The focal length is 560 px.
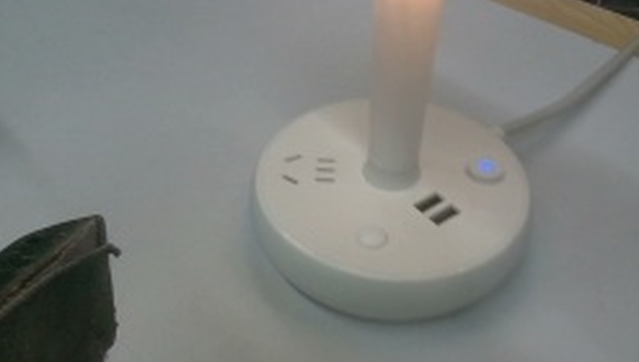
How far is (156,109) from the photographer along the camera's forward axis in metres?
0.321

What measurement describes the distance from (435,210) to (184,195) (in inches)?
4.74

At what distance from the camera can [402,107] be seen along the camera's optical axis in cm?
20.4

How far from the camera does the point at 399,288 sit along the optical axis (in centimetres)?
19.6

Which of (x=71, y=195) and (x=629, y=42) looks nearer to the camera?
(x=71, y=195)

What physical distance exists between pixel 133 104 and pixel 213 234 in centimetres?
11.6

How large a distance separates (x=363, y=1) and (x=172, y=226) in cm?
25.0

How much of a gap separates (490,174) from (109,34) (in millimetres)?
279

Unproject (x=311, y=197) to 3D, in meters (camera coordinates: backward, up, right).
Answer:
(-0.225, -0.007, -0.003)

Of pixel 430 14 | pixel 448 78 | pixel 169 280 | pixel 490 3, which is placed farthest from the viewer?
pixel 490 3

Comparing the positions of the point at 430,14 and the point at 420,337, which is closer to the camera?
the point at 430,14

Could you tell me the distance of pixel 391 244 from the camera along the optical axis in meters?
0.206

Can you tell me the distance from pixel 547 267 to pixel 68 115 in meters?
0.261

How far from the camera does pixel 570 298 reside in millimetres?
223

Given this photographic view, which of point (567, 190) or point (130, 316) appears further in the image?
point (567, 190)

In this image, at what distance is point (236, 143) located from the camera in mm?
298

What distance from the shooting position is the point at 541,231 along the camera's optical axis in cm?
25.0

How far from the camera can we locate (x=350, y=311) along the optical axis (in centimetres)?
20.8

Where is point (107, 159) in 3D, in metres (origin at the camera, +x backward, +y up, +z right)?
(-0.289, 0.011, -0.108)

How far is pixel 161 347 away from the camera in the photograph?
208mm

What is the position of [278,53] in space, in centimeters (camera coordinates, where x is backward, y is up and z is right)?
(-36.6, 8.2, -2.7)

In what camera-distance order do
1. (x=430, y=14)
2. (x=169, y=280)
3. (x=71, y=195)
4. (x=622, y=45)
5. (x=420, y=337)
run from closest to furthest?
(x=430, y=14)
(x=420, y=337)
(x=169, y=280)
(x=71, y=195)
(x=622, y=45)

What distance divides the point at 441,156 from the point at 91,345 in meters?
0.187
